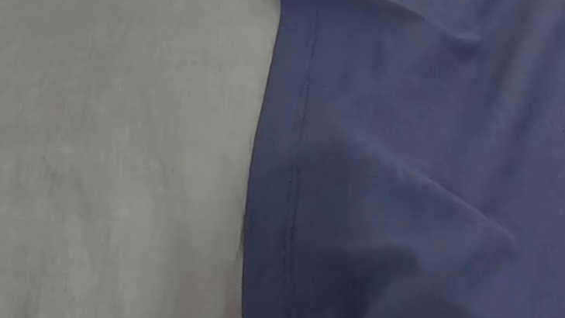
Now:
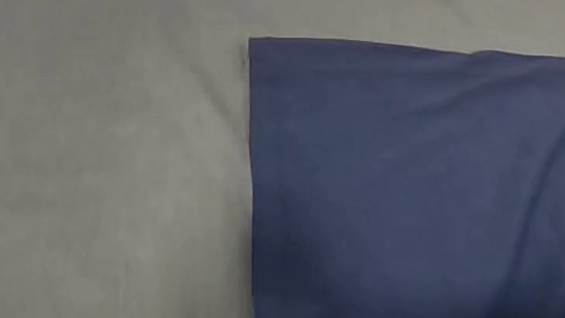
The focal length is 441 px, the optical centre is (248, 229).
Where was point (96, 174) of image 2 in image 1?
out of view
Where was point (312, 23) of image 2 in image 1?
out of view
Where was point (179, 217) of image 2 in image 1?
out of view
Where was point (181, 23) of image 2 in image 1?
out of view
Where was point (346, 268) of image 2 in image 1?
out of view
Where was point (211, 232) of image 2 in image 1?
out of view
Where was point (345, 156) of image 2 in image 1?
out of view
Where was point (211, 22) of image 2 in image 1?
out of view
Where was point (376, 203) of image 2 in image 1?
out of view
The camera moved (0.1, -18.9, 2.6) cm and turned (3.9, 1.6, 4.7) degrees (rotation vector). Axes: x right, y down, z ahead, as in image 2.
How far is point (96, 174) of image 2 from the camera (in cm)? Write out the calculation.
Same point in image 1: out of view, so can't triangulate
Depth by eye ≈ 26.7 cm
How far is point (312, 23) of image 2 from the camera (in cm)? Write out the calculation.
Same point in image 1: out of view, so can't triangulate
Depth by eye ≈ 34.2 cm
